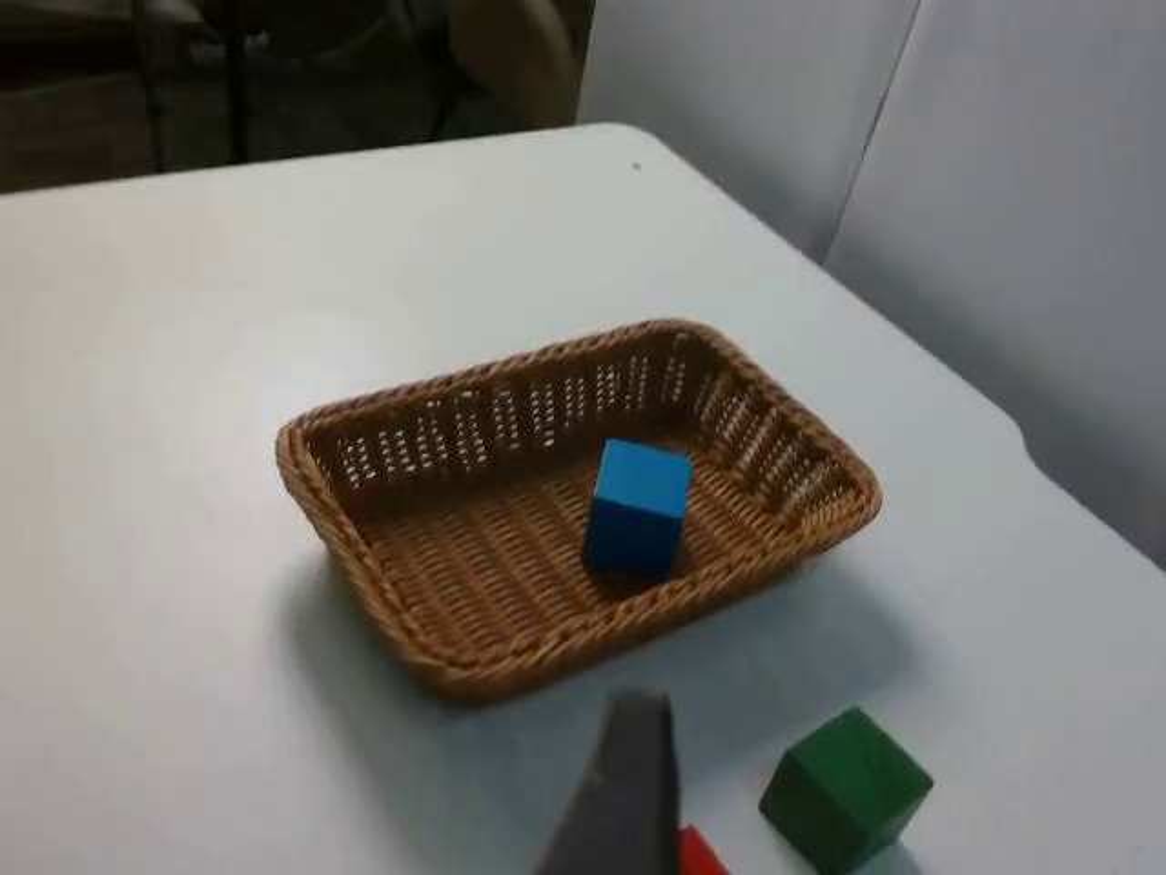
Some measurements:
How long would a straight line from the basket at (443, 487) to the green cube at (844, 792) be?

roughly 28.3 centimetres

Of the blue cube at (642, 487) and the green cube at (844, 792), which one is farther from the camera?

the blue cube

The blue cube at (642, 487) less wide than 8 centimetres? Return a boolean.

true

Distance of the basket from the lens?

roughly 64.7 centimetres

